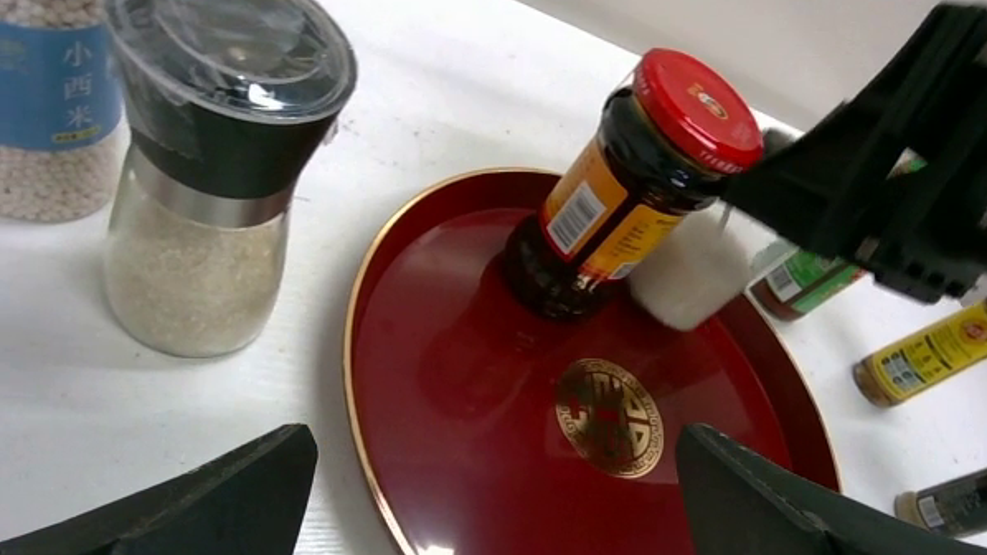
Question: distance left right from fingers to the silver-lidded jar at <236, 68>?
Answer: Just about 64 mm to the left.

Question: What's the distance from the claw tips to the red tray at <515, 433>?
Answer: Around 162 mm to the red tray at <515, 433>.

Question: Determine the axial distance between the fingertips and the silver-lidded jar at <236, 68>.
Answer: Around 77 mm forward.

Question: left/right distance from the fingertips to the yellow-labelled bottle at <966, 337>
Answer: It's 317 mm to the right.

